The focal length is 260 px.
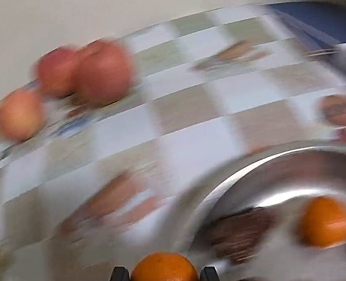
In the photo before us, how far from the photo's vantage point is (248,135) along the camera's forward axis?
22.8 cm

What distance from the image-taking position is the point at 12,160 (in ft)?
0.961

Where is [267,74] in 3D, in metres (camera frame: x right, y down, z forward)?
(0.103, -0.077, 0.274)

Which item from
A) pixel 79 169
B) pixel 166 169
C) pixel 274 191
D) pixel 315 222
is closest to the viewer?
pixel 315 222

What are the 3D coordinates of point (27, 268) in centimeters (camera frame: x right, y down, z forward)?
(-14.1, 11.5, 20.0)

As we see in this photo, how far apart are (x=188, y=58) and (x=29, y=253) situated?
0.294 meters

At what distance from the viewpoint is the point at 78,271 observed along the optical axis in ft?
0.623

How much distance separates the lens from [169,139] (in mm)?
242

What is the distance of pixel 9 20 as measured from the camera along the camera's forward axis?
0.328 meters

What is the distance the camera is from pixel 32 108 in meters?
0.295

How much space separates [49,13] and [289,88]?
351mm

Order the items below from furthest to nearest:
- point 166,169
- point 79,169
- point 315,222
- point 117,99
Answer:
point 117,99 → point 79,169 → point 166,169 → point 315,222

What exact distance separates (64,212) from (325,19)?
0.476 metres

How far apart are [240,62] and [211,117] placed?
108 mm

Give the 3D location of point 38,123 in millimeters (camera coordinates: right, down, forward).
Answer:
(-170, -30, 306)

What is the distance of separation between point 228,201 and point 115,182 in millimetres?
103

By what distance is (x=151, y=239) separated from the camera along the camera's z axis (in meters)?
0.194

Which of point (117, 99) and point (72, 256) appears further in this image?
point (117, 99)

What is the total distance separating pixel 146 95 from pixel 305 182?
19.2 centimetres

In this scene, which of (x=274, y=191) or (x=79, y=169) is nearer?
(x=274, y=191)

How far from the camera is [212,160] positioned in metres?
0.221

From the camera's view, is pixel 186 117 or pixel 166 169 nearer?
pixel 166 169

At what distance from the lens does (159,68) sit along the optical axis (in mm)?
334
